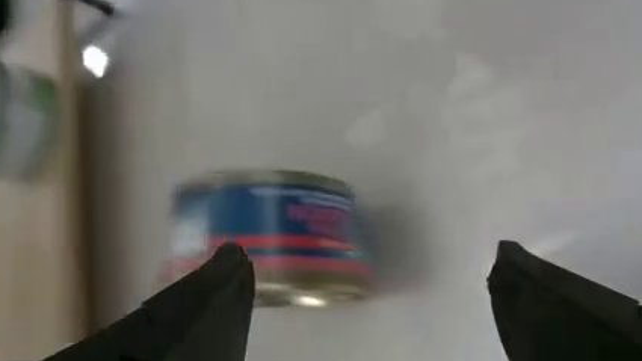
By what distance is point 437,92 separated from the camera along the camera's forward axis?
22.7 centimetres

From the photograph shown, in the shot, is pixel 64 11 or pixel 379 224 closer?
pixel 379 224

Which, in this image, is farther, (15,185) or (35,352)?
(15,185)

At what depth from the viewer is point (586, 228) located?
183 mm

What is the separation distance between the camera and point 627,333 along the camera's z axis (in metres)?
0.06

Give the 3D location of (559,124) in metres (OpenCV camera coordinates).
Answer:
(0.096, -0.022, 0.195)

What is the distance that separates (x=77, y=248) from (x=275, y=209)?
235 millimetres

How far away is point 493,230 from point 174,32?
266 mm

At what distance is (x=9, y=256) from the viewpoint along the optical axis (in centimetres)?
33.9

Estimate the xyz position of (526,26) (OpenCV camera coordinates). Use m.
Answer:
(0.088, -0.066, 0.209)

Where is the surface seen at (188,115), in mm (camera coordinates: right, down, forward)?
(-89, -43, 328)

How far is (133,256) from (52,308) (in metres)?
0.06

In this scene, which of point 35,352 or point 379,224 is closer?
point 379,224

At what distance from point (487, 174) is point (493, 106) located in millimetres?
30

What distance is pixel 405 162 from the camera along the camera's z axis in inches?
9.08

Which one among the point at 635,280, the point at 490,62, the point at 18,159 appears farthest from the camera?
the point at 18,159

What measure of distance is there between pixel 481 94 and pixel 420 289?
9.0 cm

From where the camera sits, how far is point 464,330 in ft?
0.66

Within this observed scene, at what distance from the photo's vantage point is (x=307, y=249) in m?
0.18

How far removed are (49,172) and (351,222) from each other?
0.25 meters

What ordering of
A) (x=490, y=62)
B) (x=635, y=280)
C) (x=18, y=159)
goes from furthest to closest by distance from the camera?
1. (x=18, y=159)
2. (x=490, y=62)
3. (x=635, y=280)

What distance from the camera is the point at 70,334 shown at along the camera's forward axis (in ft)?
1.06

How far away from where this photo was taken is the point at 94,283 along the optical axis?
35.4 centimetres
